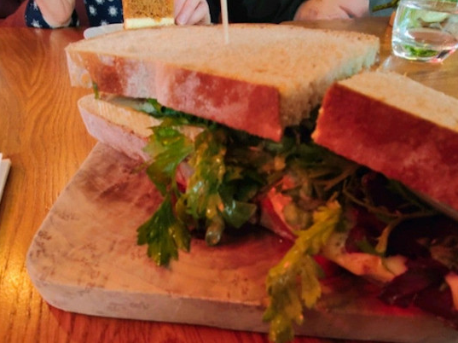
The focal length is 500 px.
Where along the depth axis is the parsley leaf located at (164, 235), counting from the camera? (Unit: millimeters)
The depth is 174 mm.

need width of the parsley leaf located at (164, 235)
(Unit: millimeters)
Around 23 mm, I'd say.

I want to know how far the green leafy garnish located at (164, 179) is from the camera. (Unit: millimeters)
I'd say 192 mm.

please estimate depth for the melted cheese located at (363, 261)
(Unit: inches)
The depth is 6.2 in.

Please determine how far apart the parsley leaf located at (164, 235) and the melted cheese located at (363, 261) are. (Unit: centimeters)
roughly 6.7 cm

